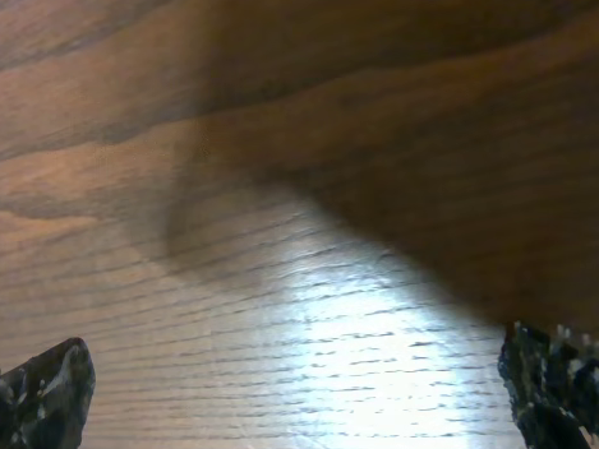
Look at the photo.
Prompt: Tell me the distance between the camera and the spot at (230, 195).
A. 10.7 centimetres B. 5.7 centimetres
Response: A

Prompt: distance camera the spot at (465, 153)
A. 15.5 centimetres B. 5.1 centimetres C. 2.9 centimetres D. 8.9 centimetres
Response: D

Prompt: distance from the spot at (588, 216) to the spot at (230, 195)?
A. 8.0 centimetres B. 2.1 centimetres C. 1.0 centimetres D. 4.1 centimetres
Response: A

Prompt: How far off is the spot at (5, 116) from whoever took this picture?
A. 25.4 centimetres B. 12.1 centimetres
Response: B

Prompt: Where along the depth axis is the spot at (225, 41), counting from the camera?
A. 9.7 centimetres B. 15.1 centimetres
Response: A

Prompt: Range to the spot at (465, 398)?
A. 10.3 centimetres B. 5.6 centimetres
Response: A

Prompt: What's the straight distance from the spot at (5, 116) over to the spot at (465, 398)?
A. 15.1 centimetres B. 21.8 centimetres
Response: A

